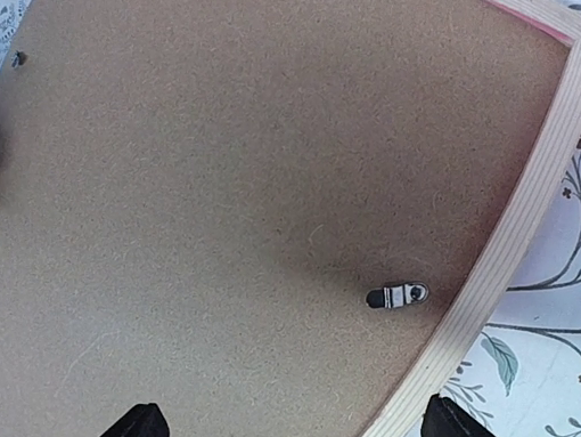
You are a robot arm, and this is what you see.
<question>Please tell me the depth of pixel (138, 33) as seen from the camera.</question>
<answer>The camera is 19.4 cm from pixel (138, 33).</answer>
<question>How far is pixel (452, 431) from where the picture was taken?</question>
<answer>About 7.3 cm from the camera.</answer>
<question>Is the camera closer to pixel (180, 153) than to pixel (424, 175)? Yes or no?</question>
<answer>no</answer>
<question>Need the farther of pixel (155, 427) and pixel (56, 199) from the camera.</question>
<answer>Pixel (56, 199), by depth.</answer>
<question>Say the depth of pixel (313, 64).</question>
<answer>The camera is 16.0 cm from pixel (313, 64).</answer>
